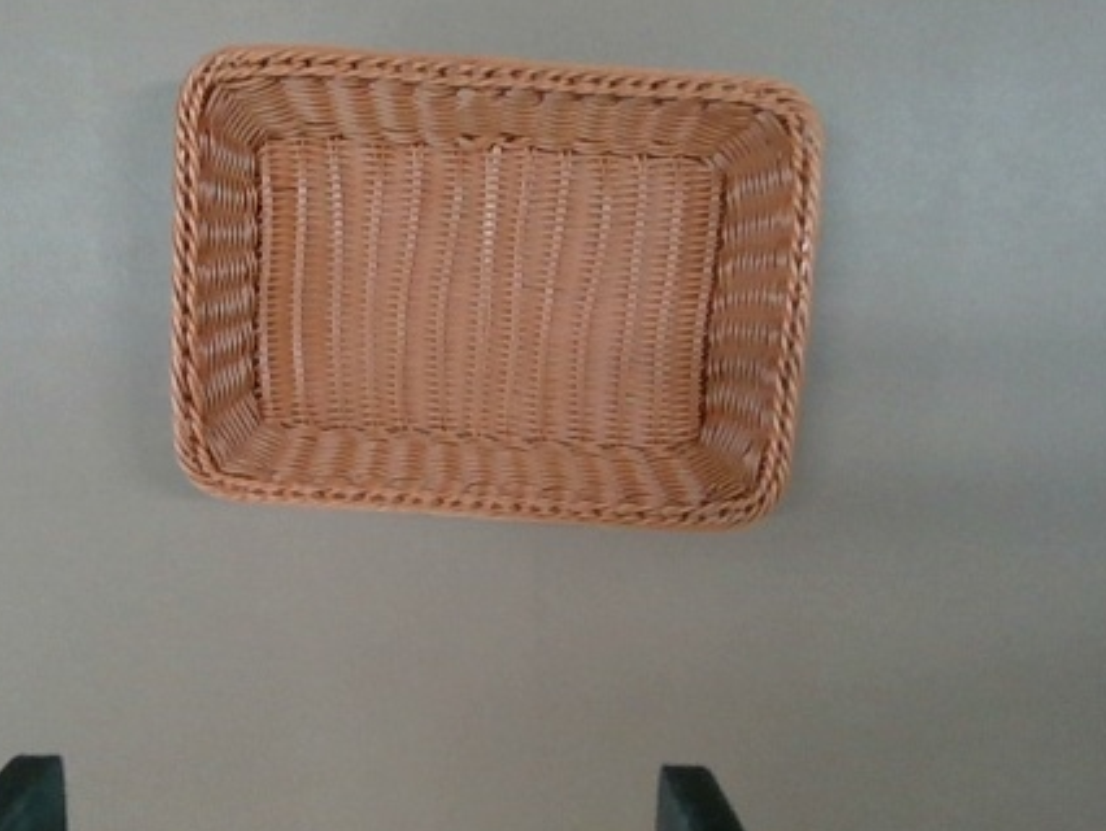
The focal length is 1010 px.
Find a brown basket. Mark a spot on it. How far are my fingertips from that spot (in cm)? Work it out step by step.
Where the fingertips would meet: pixel (362, 820), depth ≈ 16.4 cm
Brown basket: pixel (484, 286), depth ≈ 60.0 cm
Forward = object depth - fingertip depth = 60.0 - 16.4 = 43.6 cm
Right of the fingertips ≈ 4.5 cm
Down from the fingertips ≈ -15.3 cm
Straight-line distance = √(forward² + right² + down²) = √(43.6² + 4.5² + (-15.3)²) = 46.4 cm
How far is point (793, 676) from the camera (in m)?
0.64
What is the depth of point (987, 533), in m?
0.62
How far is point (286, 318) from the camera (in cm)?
60.5
